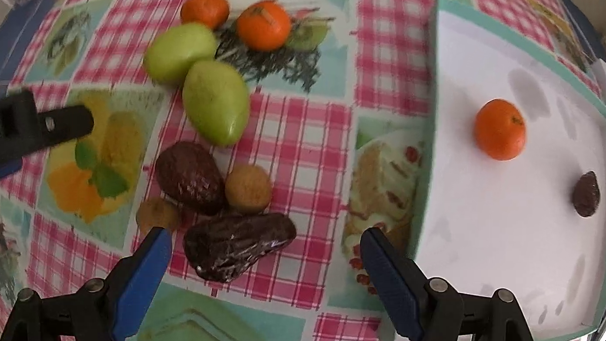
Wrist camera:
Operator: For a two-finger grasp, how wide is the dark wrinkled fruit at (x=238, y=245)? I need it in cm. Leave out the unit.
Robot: 2.8
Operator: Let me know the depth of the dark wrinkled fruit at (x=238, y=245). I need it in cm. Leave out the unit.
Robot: 11.6
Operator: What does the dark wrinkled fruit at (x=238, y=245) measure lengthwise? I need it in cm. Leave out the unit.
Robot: 5.5
